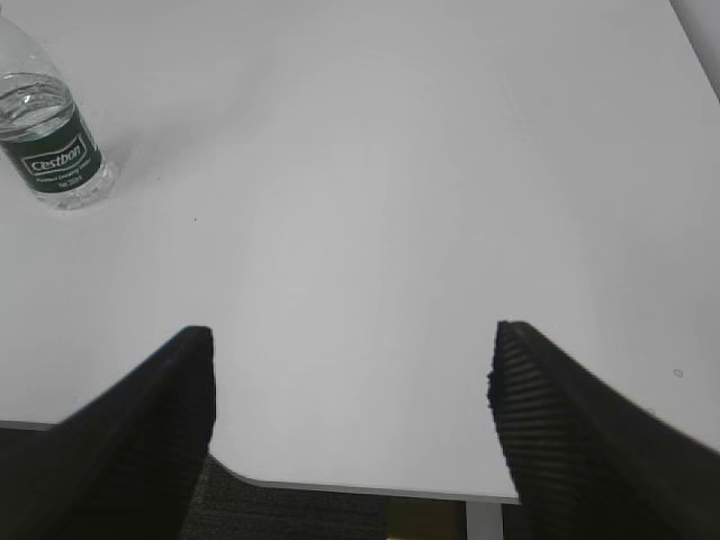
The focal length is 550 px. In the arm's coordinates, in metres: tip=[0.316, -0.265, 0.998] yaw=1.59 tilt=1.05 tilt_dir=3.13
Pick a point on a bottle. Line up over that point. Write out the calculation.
Bottle: at (46, 140)
Going straight down, the gripper lands: below the image
Gap right in the image ≈ -0.199 m
Gap up in the image ≈ 0.238 m
Image right, in the arm's axes = (cos(yaw), sin(yaw)) = (cos(1.59), sin(1.59)) = (-0.019, 1.000)
Image up, in the arm's axes = (-sin(yaw), cos(yaw)) = (-1.000, -0.019)
Move = gap right × image right + gap up × image up = -0.199 × (-0.019, 1.000) + 0.238 × (-1.000, -0.019) = (-0.234, -0.204) m
Target = tip + move = (0.316, -0.265) + (-0.234, -0.204) = (0.082, -0.469) m
Length of the move = √((-0.234)² + (-0.204)²) = 0.310 m
Lined up already (within 0.02 m)? 0.310 ≥ 0.02, so no
